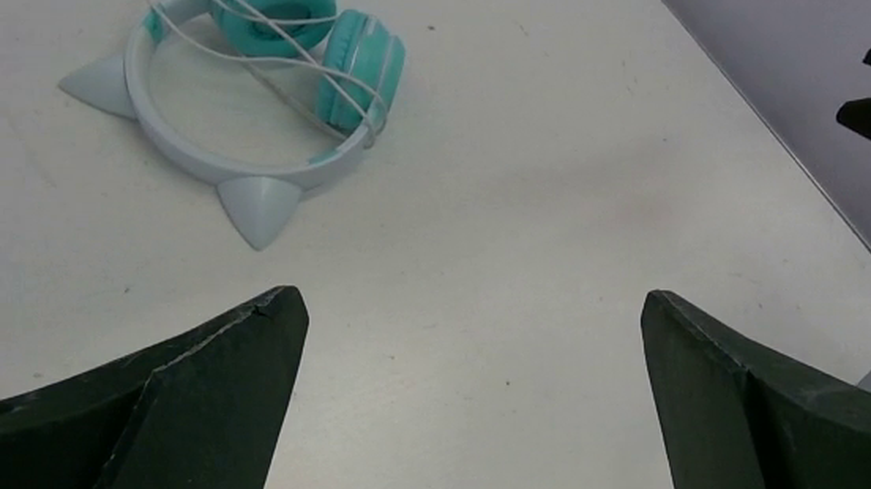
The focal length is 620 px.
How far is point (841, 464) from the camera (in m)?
0.07
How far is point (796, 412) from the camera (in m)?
0.08
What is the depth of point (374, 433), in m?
0.37
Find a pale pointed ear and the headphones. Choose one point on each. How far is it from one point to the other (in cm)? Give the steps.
Pale pointed ear: at (261, 204), depth ≈ 41.0 cm
Headphones: at (272, 5), depth ≈ 44.2 cm
Difference across the image ≈ 14.4 cm
Depth difference = 44.2 - 41.0 = 3.2 cm
Straight-line distance = √(difference across the image² + depth difference²) = √(14.4² + 3.2²) = 14.8 cm
